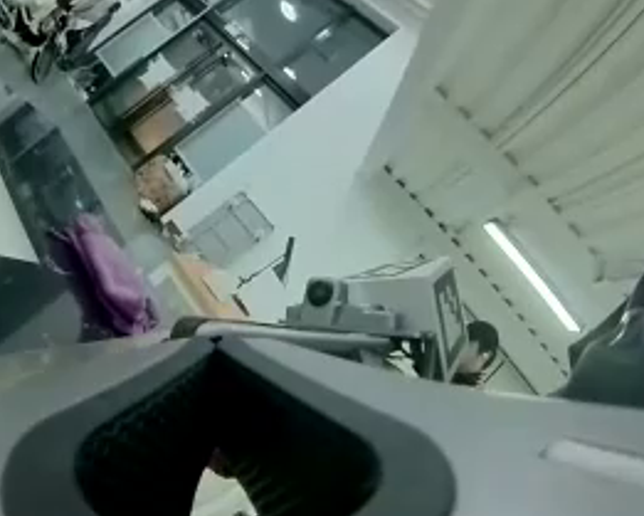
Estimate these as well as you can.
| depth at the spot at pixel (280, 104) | 4.94 meters |
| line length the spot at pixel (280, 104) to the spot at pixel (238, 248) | 2.16 meters |
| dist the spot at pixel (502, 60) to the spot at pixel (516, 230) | 1.63 meters |
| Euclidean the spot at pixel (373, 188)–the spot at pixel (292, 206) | 0.99 meters |
